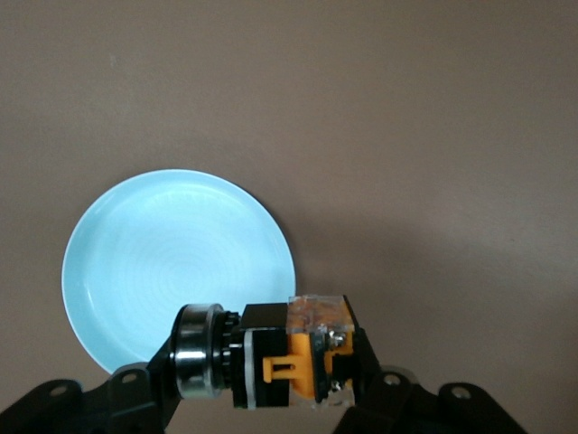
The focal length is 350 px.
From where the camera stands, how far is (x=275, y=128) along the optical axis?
289 mm

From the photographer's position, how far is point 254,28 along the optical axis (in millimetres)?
281

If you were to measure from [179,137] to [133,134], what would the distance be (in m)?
0.038

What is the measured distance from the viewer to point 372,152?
293mm

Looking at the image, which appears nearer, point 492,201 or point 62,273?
point 62,273

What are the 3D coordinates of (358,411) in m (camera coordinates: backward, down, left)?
(-0.089, 0.049, -0.017)

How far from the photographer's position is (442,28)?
0.938ft

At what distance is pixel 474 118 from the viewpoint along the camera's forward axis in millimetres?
294

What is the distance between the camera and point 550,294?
311 mm

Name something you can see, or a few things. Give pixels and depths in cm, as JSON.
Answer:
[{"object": "orange switch", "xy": [293, 357], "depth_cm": 12.3}, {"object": "blue plate", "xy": [172, 262], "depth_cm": 29.0}]

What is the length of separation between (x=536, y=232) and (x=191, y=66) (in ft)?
1.071

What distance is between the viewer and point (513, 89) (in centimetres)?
29.3

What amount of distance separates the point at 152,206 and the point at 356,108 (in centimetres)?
18.7

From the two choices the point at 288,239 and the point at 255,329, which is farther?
the point at 288,239

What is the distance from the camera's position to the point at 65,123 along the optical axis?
28.2 centimetres

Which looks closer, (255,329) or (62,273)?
(255,329)

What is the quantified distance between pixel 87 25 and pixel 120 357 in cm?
27.1

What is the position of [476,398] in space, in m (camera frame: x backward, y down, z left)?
(-0.101, 0.051, -0.054)
